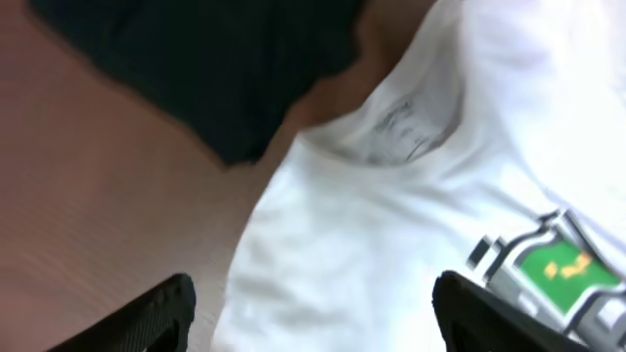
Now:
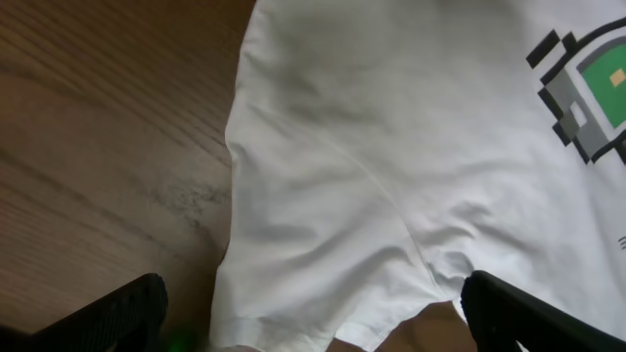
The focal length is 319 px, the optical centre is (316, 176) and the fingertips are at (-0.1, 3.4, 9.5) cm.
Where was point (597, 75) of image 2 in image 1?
[533, 270]
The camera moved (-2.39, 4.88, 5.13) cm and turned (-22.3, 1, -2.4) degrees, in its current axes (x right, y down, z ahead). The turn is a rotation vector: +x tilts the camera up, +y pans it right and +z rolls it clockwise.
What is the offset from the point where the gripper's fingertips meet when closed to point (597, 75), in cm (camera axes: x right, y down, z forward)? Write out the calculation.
In image 1: (533, 270)
Lens distortion: small
With the camera's turn undone = (533, 270) rotated by (22.3, -1, 2.4) degrees = (515, 151)
Parallax in x = 515 − 597 = -82 px
Pixels from centre = 515 − 316 = 199 px
Depth = (focal length × move right − pixels from centre × move ahead) ÷ parallax = (319 × (-2.39) − 199 × 5.13) ÷ (-82) = (-762.41 − 1020.87) ÷ (-82) = -1783.28 ÷ (-82) = 21.7 cm
Right of the camera ≈ 19.4 cm
Down from the camera ≈ -7.0 cm
From the fingertips = (right, down, depth) − fingertips = (19.4, -7.0, 21.7) − (-0.1, 3.4, 9.5) = (19.5, -10.4, 12.2) cm
If I closed now, would that point be between the fingertips? no
